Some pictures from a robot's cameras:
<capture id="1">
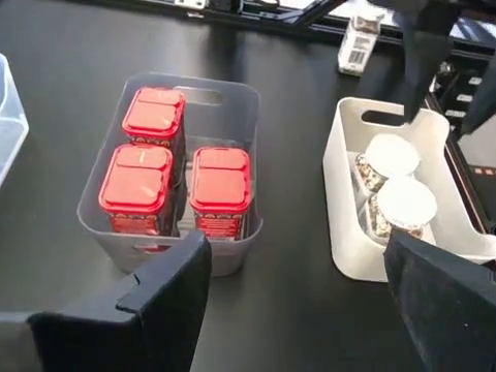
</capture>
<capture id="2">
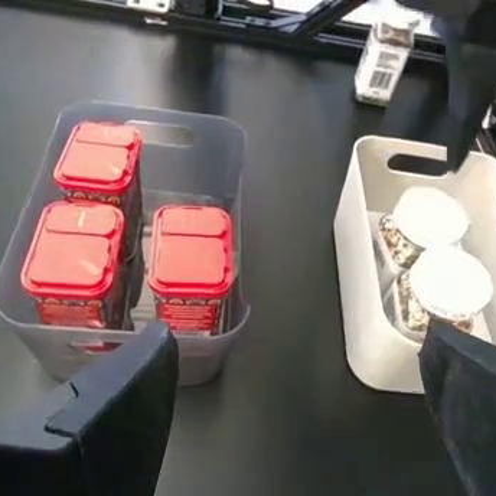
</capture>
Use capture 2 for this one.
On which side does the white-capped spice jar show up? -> right
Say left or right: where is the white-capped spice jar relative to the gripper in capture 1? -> right
